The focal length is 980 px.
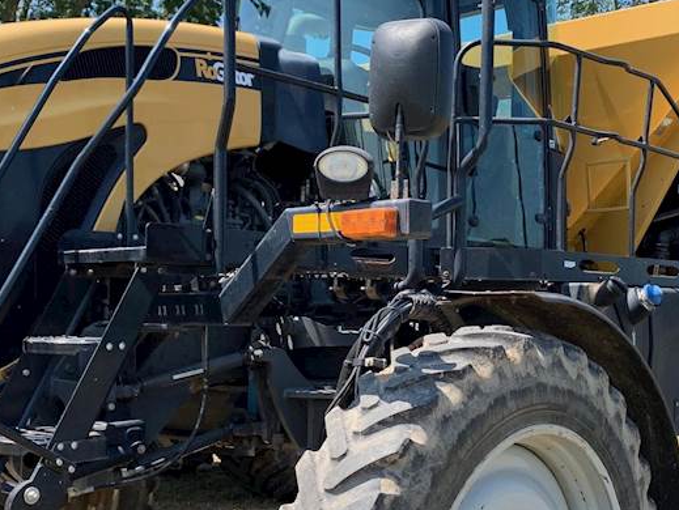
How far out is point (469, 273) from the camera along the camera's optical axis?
11.4 ft

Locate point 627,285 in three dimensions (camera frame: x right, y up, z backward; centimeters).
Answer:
(127, -13, -423)

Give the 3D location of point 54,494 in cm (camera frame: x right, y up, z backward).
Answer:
(-80, -68, -280)

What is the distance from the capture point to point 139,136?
337cm

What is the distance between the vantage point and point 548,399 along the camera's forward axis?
2.93 m

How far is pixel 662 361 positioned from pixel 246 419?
6.00 ft

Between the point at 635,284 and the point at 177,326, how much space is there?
2287 millimetres

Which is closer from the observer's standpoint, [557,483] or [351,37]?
[557,483]

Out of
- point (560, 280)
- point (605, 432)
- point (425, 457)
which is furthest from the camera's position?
point (560, 280)

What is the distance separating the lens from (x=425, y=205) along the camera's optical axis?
2.63 m

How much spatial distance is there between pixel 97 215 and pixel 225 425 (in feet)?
2.80

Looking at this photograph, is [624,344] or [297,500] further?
[624,344]

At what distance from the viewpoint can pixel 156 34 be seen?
356 cm

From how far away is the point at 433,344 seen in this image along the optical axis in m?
2.87

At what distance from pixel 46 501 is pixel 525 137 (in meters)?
2.59

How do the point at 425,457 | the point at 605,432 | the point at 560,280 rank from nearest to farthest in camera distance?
the point at 425,457 → the point at 605,432 → the point at 560,280

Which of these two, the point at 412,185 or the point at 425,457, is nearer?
the point at 425,457

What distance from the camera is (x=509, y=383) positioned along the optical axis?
9.17ft

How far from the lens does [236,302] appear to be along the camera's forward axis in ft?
9.84

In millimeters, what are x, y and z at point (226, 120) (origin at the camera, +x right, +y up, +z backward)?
(-346, 415, -3083)

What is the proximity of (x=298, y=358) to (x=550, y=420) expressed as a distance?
105 centimetres

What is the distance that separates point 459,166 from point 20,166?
140 cm

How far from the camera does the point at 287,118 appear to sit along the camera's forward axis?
3.78 meters
